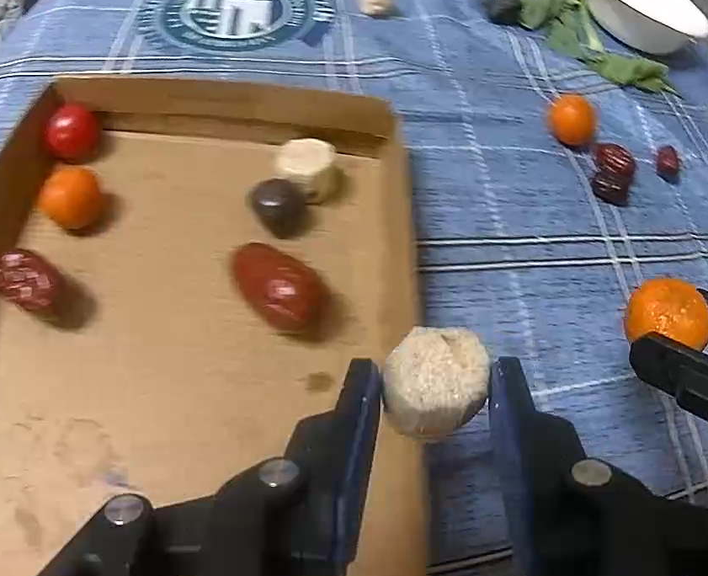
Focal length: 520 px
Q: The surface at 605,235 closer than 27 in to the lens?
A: Yep
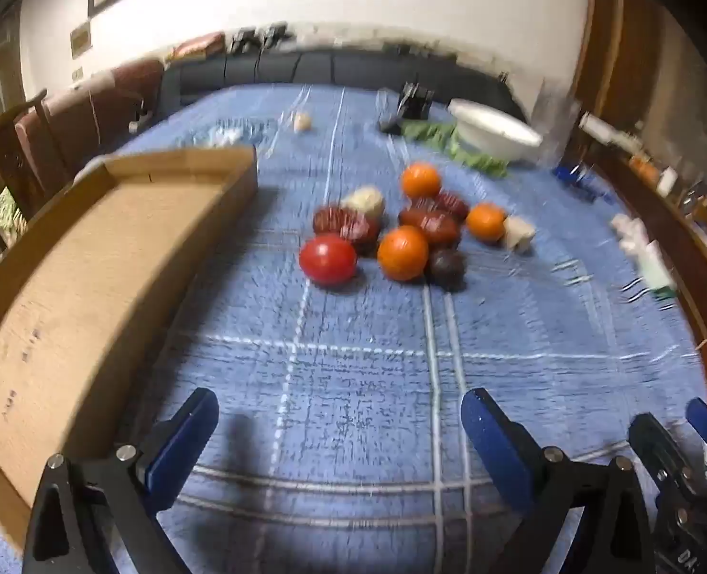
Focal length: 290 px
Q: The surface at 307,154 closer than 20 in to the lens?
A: Yep
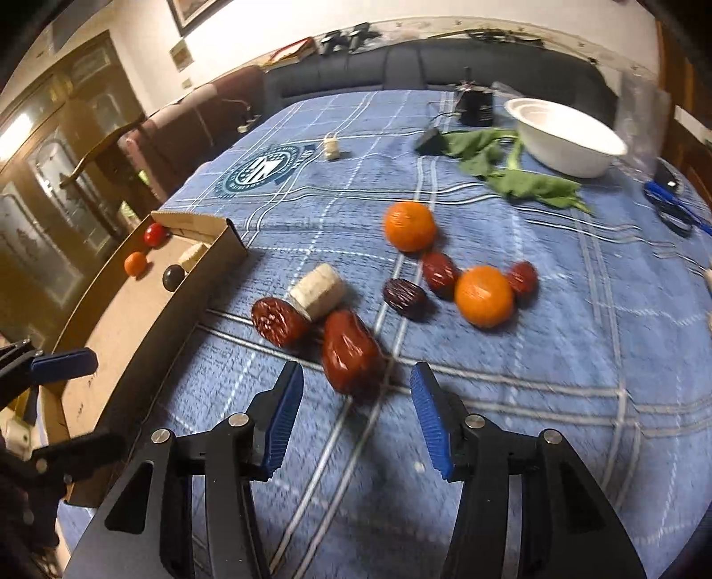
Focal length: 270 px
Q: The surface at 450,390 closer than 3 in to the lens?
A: Nope
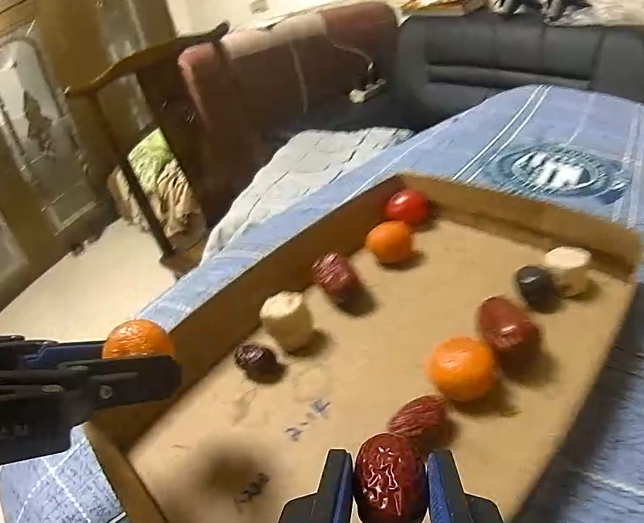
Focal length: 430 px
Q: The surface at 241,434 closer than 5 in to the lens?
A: Nope
